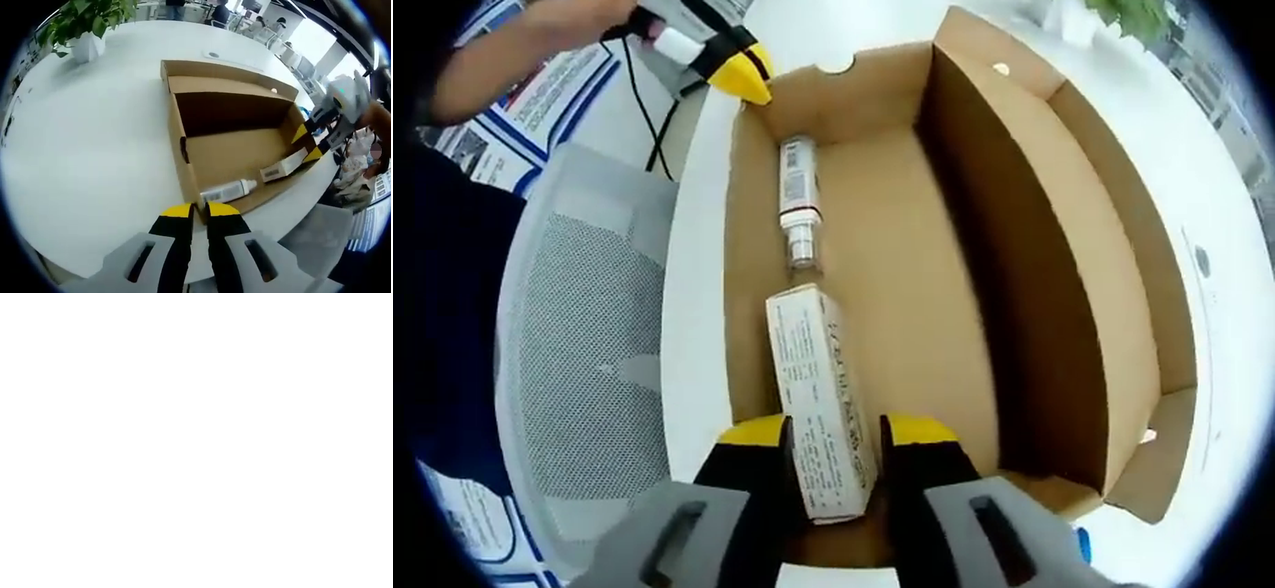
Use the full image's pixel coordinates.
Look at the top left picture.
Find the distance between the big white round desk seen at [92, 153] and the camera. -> 16.9 cm
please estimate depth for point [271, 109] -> 24.2 cm
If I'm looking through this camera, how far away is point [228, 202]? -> 17.2 cm
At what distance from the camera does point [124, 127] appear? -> 20.4 cm
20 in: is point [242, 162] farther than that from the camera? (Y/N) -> N
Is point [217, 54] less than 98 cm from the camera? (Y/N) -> Y
